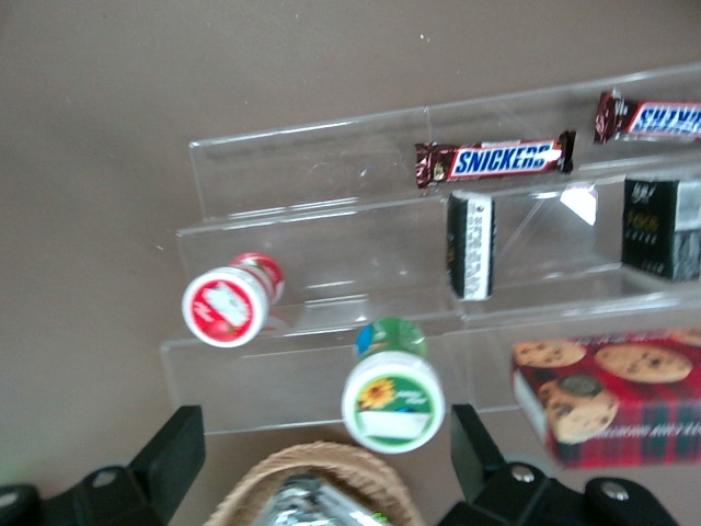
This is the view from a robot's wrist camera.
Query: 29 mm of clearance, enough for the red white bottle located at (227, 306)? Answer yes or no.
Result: No
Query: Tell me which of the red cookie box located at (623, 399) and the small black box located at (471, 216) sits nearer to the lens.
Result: The red cookie box
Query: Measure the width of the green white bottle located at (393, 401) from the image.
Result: 53 mm
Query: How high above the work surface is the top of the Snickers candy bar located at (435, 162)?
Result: 51 mm
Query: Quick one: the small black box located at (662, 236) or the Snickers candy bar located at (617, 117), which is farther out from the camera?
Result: The Snickers candy bar
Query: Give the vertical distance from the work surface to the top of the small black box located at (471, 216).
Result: 144 mm
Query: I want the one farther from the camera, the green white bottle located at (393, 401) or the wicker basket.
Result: The wicker basket
